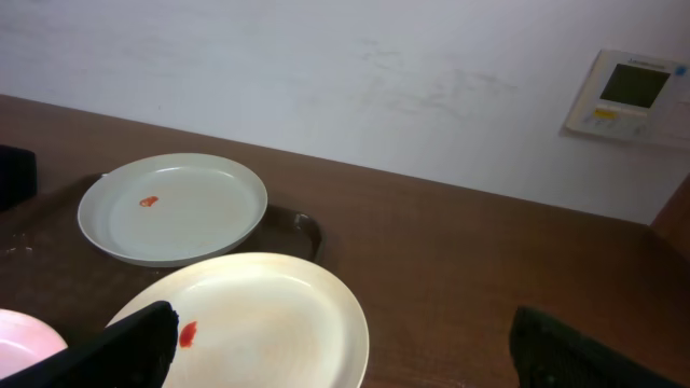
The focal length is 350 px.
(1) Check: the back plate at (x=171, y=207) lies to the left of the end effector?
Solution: yes
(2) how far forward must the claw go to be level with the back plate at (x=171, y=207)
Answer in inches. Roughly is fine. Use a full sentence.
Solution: Projected onto the approach axis, the distance from the fingertips to the back plate at (x=171, y=207) comes to 11 in.
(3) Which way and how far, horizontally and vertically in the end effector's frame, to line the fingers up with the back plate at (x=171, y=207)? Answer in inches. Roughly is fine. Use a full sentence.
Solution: The sideways and vertical offset from the gripper's axis to the back plate at (x=171, y=207) is 8 in to the left and 4 in down.
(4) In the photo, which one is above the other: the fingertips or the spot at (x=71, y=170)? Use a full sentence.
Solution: The spot at (x=71, y=170) appears above the fingertips in the photo.
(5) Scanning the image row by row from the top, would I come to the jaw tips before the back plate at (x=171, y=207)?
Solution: No.
